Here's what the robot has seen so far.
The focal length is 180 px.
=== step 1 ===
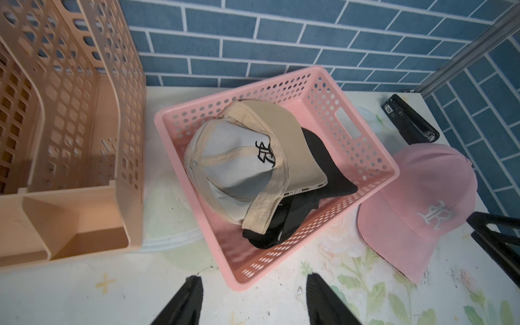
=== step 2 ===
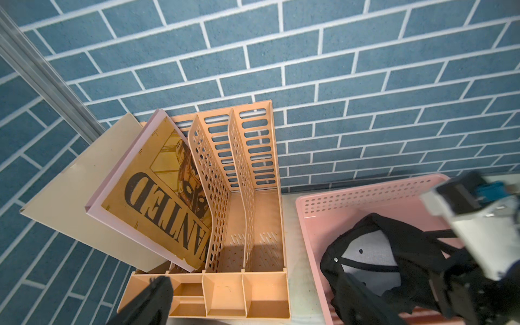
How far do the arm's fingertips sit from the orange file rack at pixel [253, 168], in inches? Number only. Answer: 16.6
